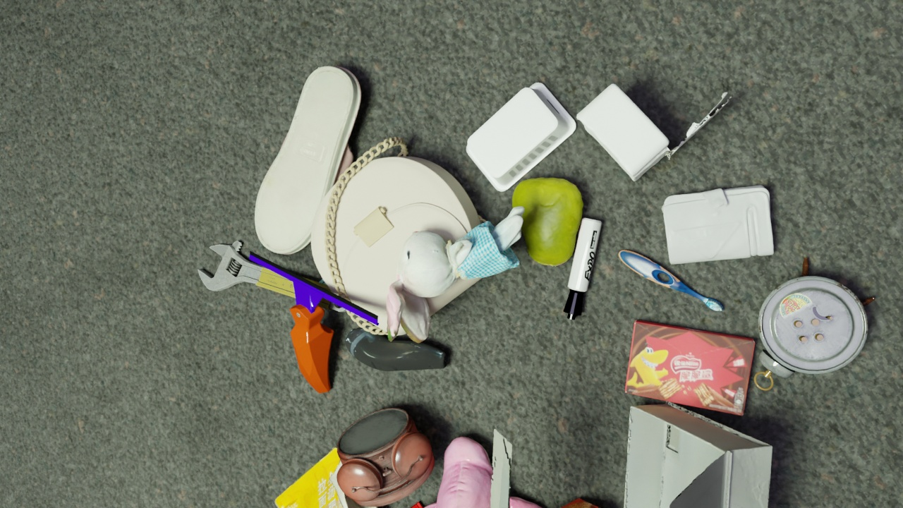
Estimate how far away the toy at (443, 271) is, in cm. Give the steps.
Edges: (387, 318), (523, 208)
Real size ≈ 20.0 cm
Size in the image = √((523 - 387)² + (318 - 208)²) = 175 px
Focal length ≈ 650 px
Distance from the camera = focal length × real size / size in the image = 650 × 20.0 / 175 = 74.3 cm
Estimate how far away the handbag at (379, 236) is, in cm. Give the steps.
Edges: (346, 168), (450, 302)
Real size ≈ 22.1 cm
Size in the image = √((450 - 346)² + (302 - 168)²) = 170 px
Distance from the camera = focal length × real size / size in the image = 650 × 22.1 / 170 = 84.5 cm
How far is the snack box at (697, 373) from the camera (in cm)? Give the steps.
Edges: (629, 358), (751, 377)
Real size ≈ 14.6 cm
Size in the image = √((751 - 629)² + (377 - 358)²) = 123 px
Distance from the camera = focal length × real size / size in the image = 650 × 14.6 / 123 = 77.2 cm
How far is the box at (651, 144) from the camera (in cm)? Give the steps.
Edges: (633, 181), (727, 92)
Real size ≈ 14.4 cm
Size in the image = √((727 - 633)² + (181 - 92)²) = 129 px
Distance from the camera = focal length × real size / size in the image = 650 × 14.4 / 129 = 72.6 cm
